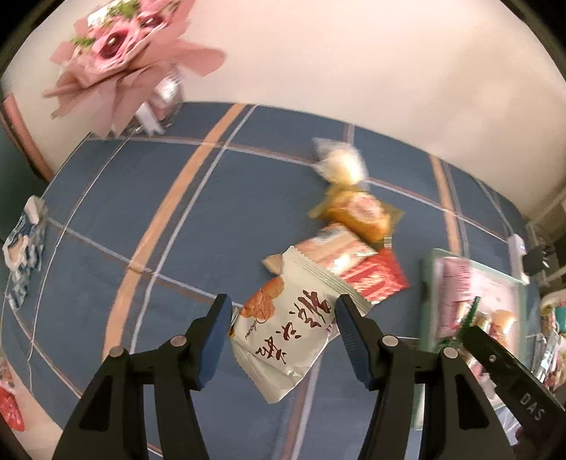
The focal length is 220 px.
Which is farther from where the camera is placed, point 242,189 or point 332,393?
point 242,189

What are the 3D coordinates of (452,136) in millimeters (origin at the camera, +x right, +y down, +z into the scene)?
(366, -210, 336)

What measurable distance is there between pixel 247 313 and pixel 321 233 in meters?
0.15

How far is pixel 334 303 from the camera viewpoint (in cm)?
11.2

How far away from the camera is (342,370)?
19.1 centimetres

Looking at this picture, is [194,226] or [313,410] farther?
[194,226]

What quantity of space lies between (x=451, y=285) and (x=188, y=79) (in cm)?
60.1

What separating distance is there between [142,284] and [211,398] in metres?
0.15

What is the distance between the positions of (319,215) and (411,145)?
32.4 cm

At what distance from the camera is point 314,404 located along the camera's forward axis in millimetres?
171

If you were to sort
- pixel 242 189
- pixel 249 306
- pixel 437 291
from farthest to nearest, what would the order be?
pixel 242 189 > pixel 437 291 > pixel 249 306

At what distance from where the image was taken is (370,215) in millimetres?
236

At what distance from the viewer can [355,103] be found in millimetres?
361

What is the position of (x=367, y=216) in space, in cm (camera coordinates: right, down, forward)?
(9.5, -1.6, 23.5)

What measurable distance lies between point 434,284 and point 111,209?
0.47 meters

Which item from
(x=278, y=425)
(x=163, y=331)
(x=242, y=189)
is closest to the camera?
(x=278, y=425)

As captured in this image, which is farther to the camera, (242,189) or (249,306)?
(242,189)

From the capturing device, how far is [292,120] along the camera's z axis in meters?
0.39

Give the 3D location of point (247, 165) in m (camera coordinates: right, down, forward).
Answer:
(-0.053, -0.098, 0.316)

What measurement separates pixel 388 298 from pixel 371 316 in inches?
1.30

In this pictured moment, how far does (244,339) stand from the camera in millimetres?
107

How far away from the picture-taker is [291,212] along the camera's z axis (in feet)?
0.92

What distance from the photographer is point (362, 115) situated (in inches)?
14.87
